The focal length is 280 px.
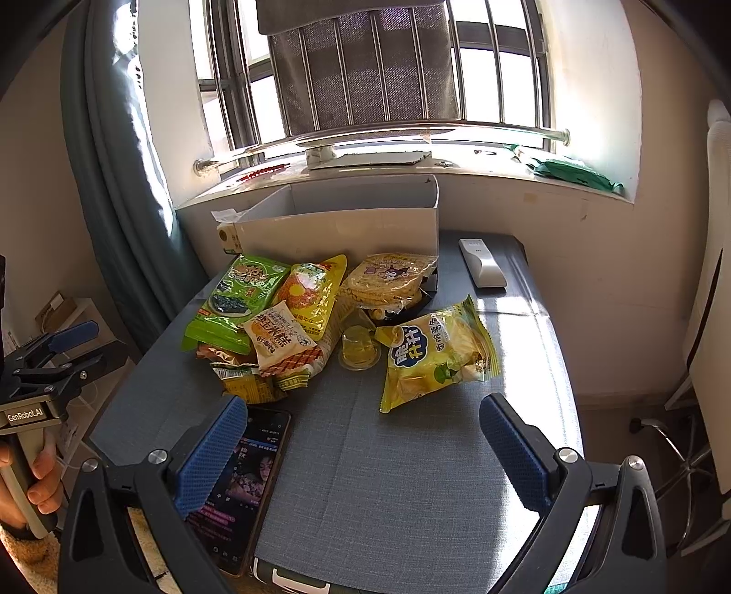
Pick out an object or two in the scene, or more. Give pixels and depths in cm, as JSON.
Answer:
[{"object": "yellow chip bag", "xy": [436, 354], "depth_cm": 23.5}]

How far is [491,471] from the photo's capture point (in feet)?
0.61

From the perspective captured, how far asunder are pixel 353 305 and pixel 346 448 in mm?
143

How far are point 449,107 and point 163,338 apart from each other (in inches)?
39.47

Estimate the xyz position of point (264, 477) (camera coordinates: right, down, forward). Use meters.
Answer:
(-0.079, 0.133, 0.195)

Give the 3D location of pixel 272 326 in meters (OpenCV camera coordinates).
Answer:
(-0.082, 0.010, 0.254)

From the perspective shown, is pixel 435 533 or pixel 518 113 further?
pixel 518 113

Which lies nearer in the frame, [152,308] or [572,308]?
[572,308]

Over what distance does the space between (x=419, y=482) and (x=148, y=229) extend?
781 millimetres

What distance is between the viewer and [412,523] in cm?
16.4

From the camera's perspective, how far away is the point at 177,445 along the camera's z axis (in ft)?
0.23

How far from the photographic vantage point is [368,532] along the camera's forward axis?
0.16 meters

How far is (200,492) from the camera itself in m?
0.06

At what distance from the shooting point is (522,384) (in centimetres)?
24.1

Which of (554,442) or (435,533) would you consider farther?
(554,442)

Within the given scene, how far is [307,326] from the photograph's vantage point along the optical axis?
0.27 meters

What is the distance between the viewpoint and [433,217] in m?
0.31

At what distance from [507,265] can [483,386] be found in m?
0.25
